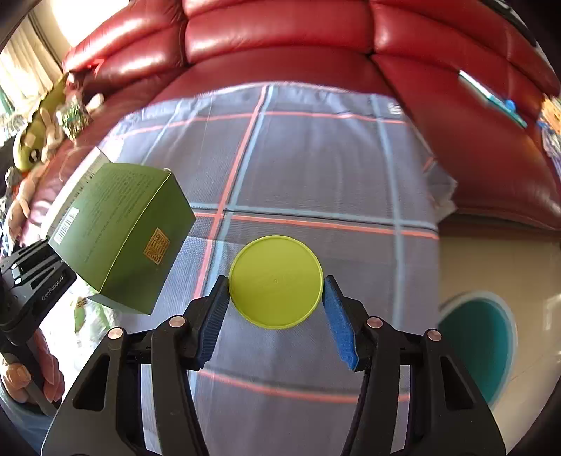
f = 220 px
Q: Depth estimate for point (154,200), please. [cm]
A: About 12.6 cm from the camera.
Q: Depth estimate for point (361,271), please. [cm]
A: About 16.8 cm from the camera.
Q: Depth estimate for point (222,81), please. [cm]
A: About 45.7 cm from the camera.
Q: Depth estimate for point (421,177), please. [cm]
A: About 19.3 cm from the camera.
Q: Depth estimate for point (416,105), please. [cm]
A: About 34.7 cm from the camera.
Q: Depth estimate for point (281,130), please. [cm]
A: About 25.1 cm from the camera.
